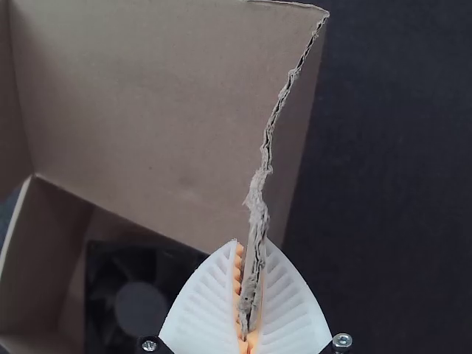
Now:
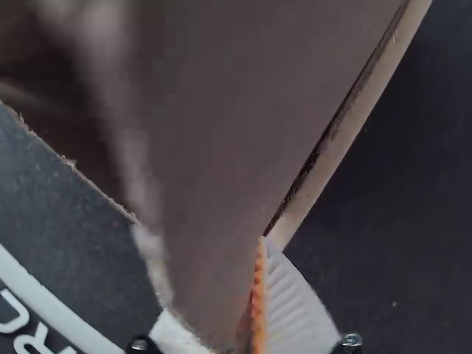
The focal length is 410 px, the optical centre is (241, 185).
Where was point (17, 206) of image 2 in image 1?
out of view
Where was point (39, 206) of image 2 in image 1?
out of view
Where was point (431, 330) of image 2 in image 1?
out of view
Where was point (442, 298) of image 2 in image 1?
out of view
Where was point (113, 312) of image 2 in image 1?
out of view
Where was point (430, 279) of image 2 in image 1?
out of view
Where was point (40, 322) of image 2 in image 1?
out of view
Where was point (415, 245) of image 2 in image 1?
out of view
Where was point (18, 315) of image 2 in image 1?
out of view
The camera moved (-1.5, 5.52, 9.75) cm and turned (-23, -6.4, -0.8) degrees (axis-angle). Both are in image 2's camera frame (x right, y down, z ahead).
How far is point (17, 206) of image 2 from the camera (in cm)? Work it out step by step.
Same point in image 1: out of view, so can't triangulate
Depth: about 26.8 cm
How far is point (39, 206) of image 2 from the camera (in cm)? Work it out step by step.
Same point in image 1: out of view, so can't triangulate
Depth: about 25.9 cm
